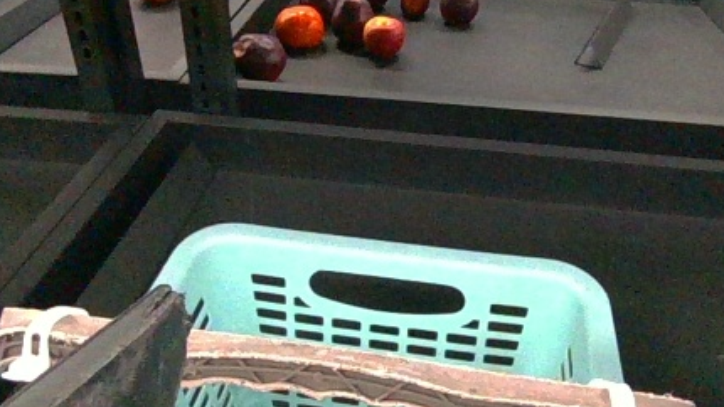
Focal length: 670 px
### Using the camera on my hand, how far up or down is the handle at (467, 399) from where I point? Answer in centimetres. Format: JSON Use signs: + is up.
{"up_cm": -10.9}

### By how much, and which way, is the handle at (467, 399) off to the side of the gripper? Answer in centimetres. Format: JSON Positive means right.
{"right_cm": 1.6}

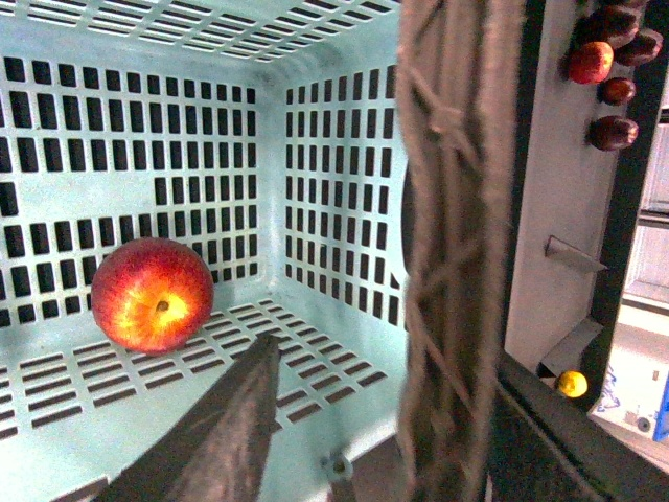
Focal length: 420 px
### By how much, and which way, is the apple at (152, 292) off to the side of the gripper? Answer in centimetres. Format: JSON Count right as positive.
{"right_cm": -12.6}

